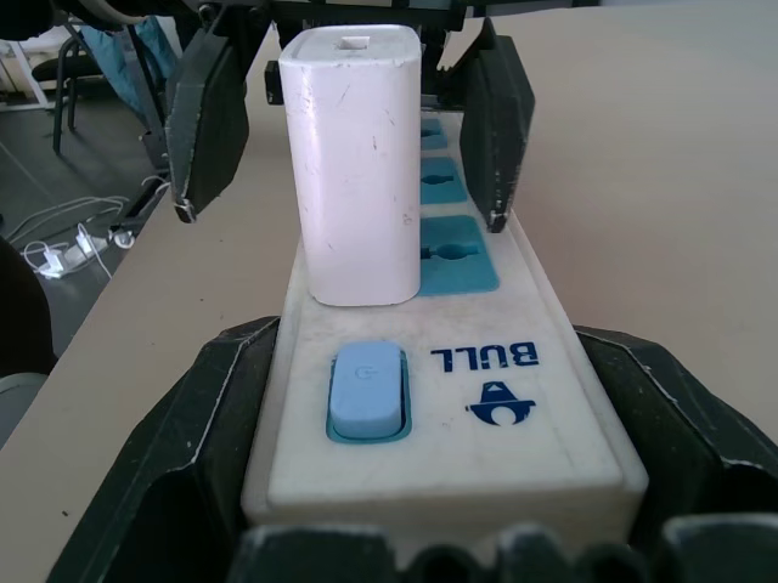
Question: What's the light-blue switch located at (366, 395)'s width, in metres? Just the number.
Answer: 0.011

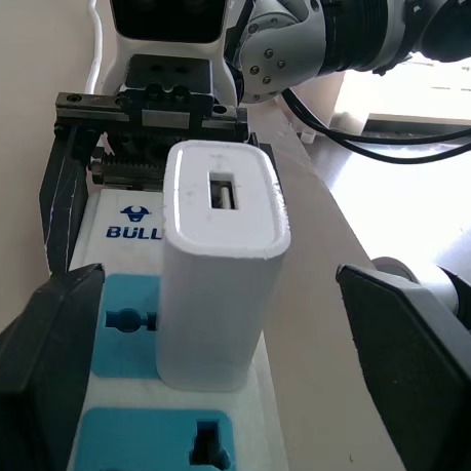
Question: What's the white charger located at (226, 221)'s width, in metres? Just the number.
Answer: 0.022

